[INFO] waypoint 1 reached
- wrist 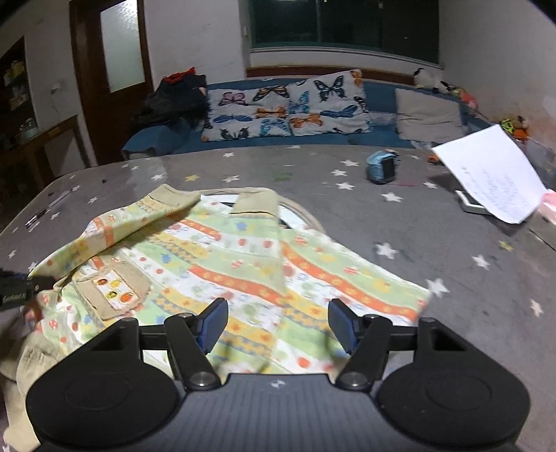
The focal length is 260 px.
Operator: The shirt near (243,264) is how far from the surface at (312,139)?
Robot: 1457 mm
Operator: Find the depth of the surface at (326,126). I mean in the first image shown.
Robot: 1610 mm
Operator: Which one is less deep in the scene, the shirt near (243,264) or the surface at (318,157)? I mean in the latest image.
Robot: the shirt near (243,264)
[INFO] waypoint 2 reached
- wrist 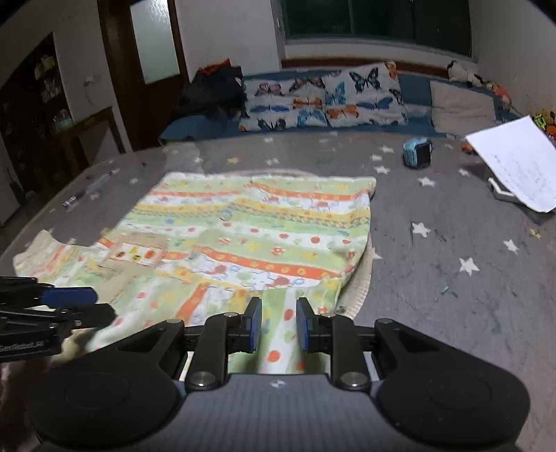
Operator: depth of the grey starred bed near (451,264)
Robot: 211 mm
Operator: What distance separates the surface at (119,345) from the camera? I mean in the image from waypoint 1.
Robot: 74 mm
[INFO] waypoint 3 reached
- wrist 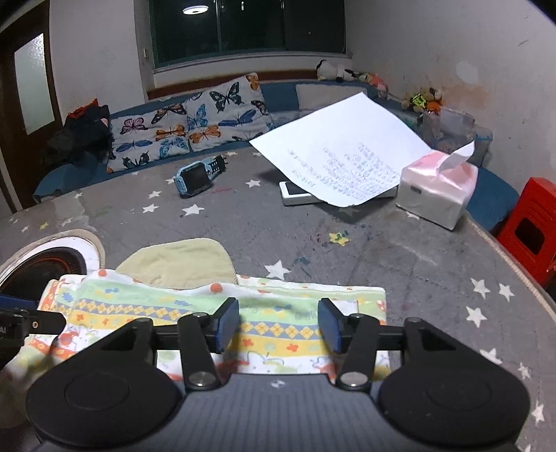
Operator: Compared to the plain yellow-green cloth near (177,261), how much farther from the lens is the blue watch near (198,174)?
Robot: 130 mm
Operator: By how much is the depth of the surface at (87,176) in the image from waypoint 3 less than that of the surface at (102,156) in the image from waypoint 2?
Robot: 1121 mm
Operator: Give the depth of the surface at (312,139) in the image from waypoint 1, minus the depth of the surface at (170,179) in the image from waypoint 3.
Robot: 1115 mm
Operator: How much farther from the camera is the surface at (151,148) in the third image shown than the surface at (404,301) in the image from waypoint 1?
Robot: 1272 mm
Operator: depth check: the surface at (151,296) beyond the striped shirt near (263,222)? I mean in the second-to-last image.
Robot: no
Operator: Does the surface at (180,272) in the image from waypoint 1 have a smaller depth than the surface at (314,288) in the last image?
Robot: no
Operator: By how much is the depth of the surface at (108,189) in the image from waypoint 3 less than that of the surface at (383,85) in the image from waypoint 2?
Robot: 1050 mm
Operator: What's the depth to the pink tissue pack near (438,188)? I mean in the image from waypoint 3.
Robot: 253 mm
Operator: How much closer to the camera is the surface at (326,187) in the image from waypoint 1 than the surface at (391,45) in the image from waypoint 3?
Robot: 1253 mm
